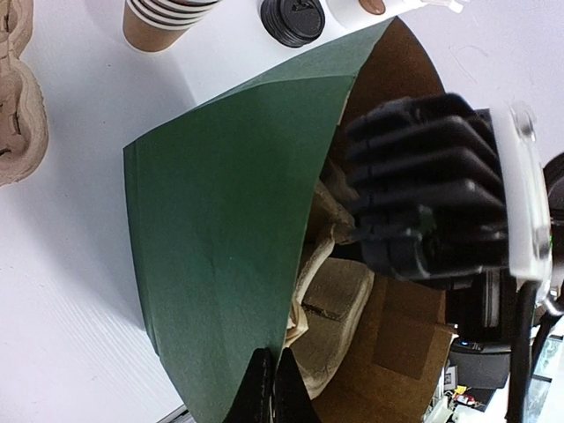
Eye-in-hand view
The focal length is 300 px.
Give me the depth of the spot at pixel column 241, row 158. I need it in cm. 10.0 cm, roughly.
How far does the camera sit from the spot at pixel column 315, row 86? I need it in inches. 3.0 in from the camera.
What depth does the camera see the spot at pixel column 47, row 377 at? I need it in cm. Estimated at 23.3 cm.
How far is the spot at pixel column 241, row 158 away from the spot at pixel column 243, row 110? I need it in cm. Looks like 1.7 cm.
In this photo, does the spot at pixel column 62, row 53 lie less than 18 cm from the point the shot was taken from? No
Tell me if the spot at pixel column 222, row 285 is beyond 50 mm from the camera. Yes
